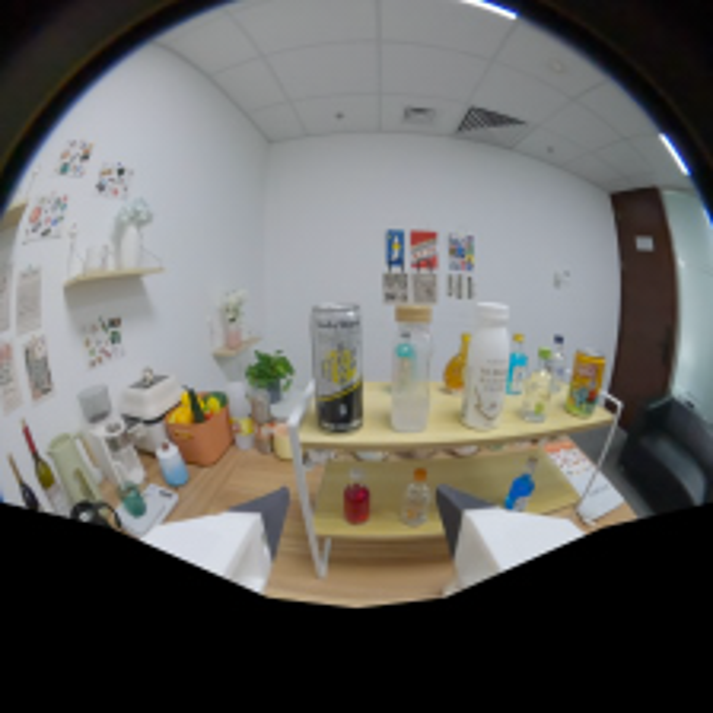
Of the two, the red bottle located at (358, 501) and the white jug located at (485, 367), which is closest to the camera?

white jug

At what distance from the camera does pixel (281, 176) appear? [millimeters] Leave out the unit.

1836

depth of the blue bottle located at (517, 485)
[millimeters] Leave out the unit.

341

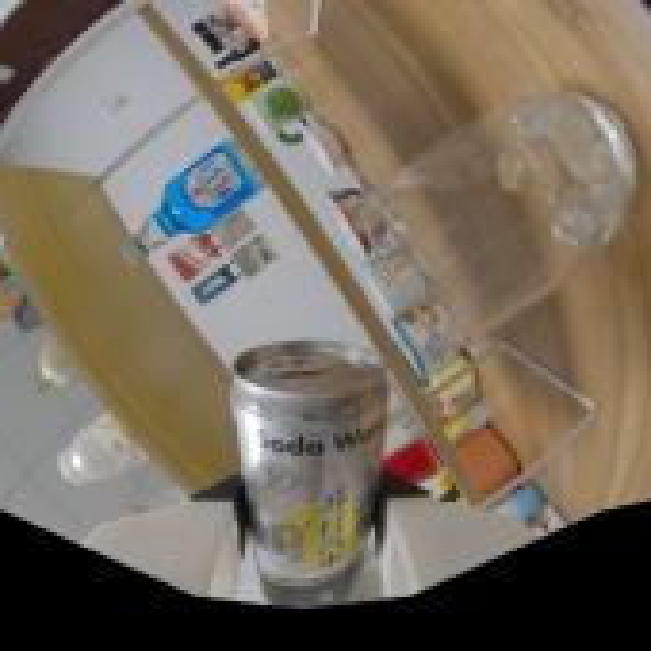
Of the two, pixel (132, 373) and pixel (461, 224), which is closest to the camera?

pixel (461, 224)

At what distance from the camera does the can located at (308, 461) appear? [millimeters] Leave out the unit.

89

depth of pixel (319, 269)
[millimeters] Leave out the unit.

2017

